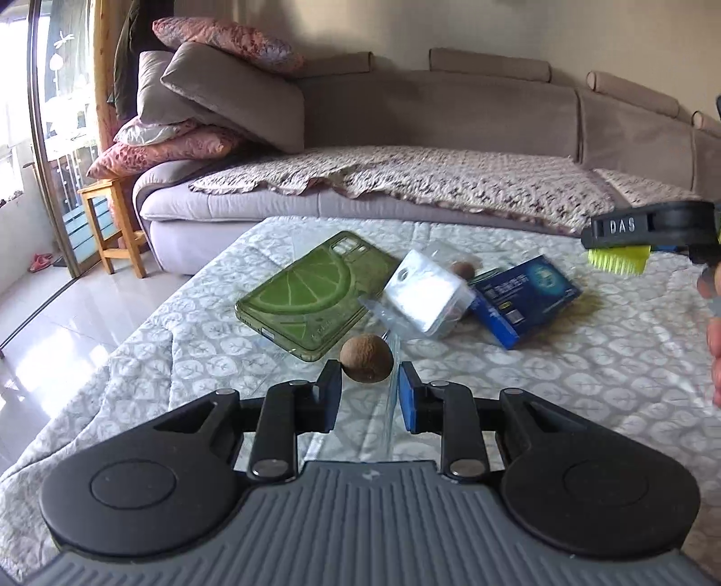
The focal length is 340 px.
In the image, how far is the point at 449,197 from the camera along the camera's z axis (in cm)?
63.2

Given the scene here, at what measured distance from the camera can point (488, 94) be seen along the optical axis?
0.996 m

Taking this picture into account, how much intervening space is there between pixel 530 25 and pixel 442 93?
48.1 centimetres

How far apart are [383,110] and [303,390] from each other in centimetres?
121.3

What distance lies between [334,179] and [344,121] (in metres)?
0.597

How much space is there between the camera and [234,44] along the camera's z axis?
2.500ft

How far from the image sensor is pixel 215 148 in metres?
0.855

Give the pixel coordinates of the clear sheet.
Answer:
(391, 406)

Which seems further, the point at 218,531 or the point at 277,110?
the point at 277,110

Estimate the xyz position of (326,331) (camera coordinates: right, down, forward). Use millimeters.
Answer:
(-27, 24, 193)

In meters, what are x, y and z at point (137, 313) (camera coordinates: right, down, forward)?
(-0.711, 0.067, 0.836)

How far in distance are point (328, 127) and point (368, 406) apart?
1.202 m

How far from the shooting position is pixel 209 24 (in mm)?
715

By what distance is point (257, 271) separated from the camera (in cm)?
28.0

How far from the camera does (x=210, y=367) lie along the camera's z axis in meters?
0.183

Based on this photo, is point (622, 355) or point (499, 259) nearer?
point (622, 355)

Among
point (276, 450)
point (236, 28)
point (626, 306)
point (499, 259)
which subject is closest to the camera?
point (276, 450)

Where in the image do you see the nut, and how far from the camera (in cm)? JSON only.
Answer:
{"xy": [366, 359], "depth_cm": 13.6}

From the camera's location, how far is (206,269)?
290mm
